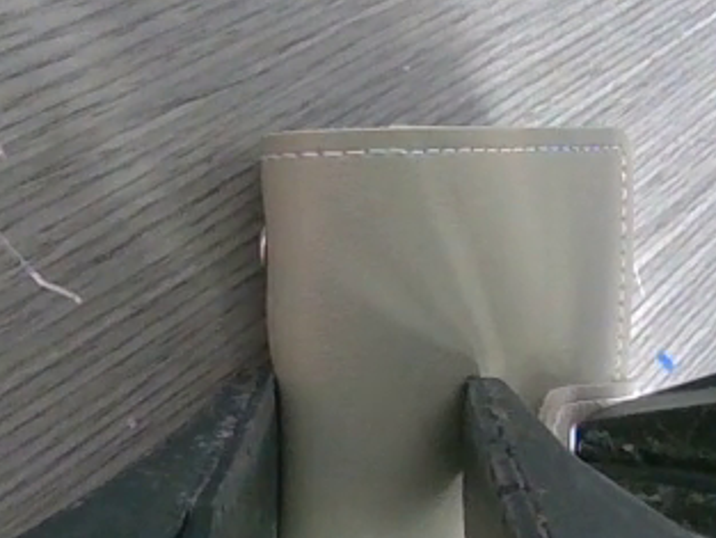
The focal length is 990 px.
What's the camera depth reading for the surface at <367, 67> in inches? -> 6.4
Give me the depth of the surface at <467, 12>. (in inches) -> 7.0
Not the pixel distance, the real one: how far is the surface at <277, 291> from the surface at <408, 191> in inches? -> 0.9
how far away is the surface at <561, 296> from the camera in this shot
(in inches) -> 6.1
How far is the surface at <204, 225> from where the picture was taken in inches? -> 5.7
